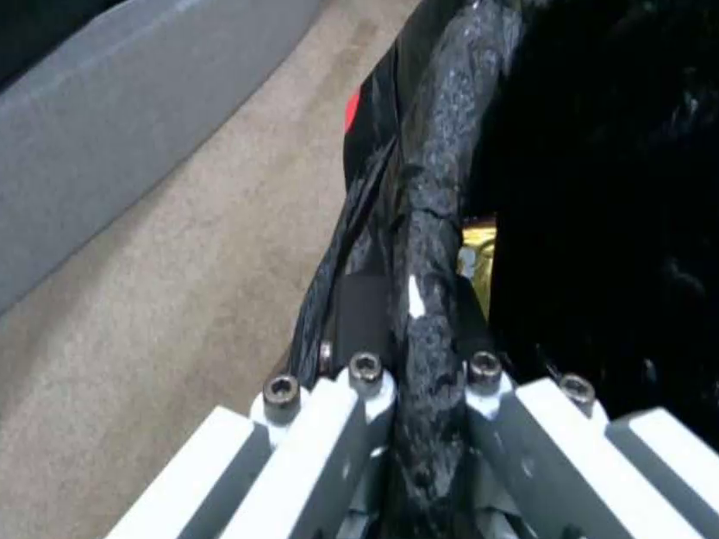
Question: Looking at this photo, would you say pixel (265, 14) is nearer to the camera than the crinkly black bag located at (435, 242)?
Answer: no

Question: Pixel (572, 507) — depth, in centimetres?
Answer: 7.0 centimetres

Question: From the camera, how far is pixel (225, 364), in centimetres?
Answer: 48.5 centimetres

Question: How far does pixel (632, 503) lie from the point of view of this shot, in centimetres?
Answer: 6.3 centimetres

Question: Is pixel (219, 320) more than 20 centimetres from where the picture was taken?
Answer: yes

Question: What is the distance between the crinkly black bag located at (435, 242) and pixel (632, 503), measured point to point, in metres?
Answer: 0.055 metres

